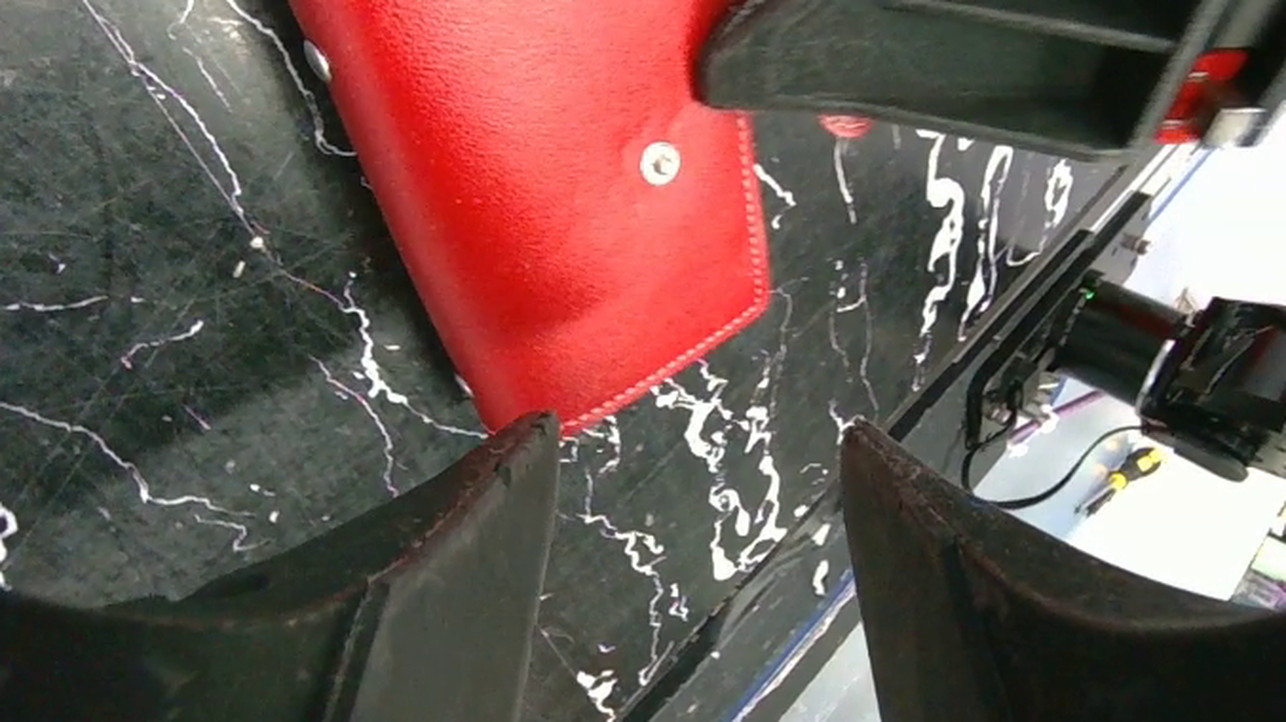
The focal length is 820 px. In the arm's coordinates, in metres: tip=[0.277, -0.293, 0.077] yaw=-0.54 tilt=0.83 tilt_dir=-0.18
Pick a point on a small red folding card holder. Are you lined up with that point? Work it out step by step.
Small red folding card holder: at (508, 23)
Going straight down, the gripper lands at: (579, 354)
Offset right in the image ≈ -0.006 m
Offset up in the image ≈ 0.067 m
Image right, in the arm's axes = (cos(yaw), sin(yaw)) = (cos(-0.54), sin(-0.54)) = (0.858, -0.514)
Image up, in the arm's axes = (-sin(yaw), cos(yaw)) = (0.514, 0.858)
Move = offset right × image right + offset up × image up = -0.006 × (0.858, -0.514) + 0.067 × (0.514, 0.858) = (0.029, 0.061) m
Goal = tip + move = (0.277, -0.293) + (0.029, 0.061) = (0.306, -0.232) m
Distance to move = √(0.029² + 0.061²) = 0.068 m
Lined up (within 0.02 m)? 0.068 ≥ 0.02, so no
